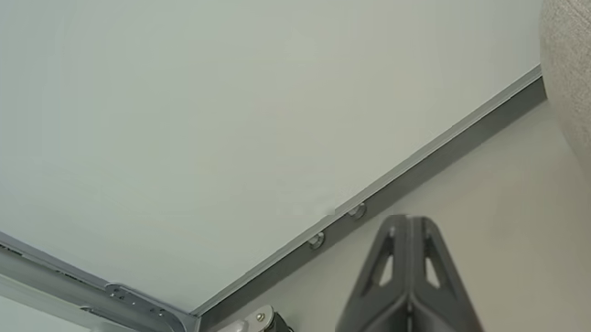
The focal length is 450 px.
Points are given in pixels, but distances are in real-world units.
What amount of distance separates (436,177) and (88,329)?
60.7 cm

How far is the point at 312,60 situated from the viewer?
0.62 metres

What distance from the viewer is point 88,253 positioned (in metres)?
0.83

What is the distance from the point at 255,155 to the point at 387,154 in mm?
204

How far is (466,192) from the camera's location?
2.208 ft

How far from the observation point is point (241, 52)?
0.62m

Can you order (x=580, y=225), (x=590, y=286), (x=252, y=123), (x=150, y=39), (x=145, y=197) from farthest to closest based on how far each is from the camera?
(x=145, y=197), (x=252, y=123), (x=150, y=39), (x=580, y=225), (x=590, y=286)

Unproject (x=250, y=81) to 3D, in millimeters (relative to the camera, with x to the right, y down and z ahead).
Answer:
(-58, -113, 641)

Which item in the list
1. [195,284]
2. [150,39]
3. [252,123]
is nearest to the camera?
[150,39]

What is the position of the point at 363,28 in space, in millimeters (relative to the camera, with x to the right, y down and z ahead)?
(90, -180, 592)

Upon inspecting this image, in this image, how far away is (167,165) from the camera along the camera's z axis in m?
0.72

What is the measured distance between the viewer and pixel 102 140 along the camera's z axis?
696 millimetres

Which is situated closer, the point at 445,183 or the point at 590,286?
the point at 590,286

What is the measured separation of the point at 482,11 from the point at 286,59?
0.27m

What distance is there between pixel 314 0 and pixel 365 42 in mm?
85

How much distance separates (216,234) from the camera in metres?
0.81

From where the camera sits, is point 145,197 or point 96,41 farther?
point 145,197

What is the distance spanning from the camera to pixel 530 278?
0.50 meters

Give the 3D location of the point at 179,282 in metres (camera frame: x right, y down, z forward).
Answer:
(-0.208, 0.217, 0.879)

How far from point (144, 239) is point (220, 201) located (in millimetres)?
154

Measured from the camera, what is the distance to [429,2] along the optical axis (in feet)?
1.86

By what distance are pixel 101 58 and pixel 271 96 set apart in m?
0.21

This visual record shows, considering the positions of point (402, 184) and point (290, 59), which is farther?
point (402, 184)
